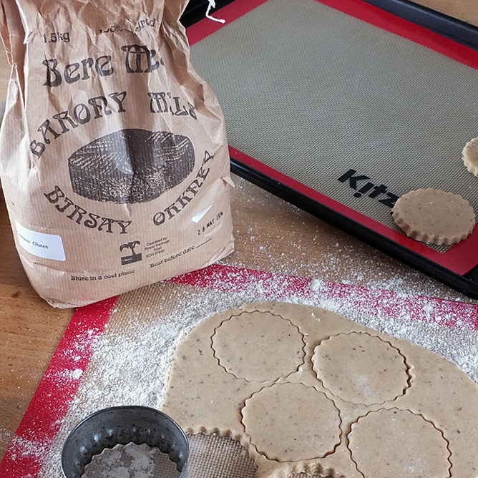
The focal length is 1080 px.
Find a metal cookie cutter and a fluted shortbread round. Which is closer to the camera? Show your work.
Metal cookie cutter: at (124, 474), depth ≈ 67.0 cm
Fluted shortbread round: at (434, 216), depth ≈ 81.0 cm
Comparison: 67.0 < 81.0
Answer: metal cookie cutter
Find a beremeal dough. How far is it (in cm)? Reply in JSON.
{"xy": [345, 439], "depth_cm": 69.2}
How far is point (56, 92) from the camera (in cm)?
66.6
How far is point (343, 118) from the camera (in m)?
0.917
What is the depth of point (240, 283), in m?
0.793
